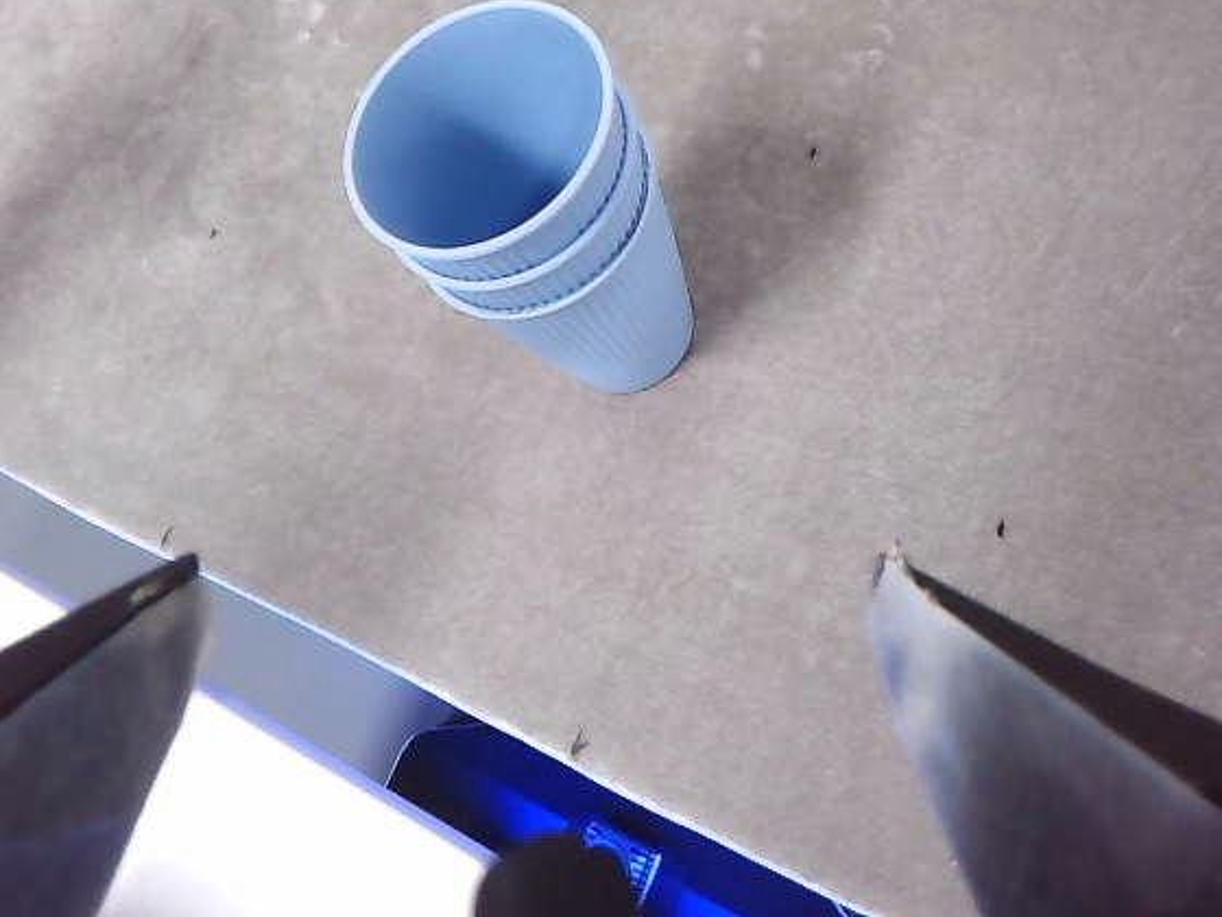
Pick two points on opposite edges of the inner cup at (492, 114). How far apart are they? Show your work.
Real size ≈ 7.8 cm
Edges: (358, 198), (599, 48)
Apparent size = √((599 − 358)² + (198 − 48)²) = 284 px
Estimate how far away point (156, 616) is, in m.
0.11
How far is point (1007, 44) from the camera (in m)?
0.38
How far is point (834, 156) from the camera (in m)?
0.40
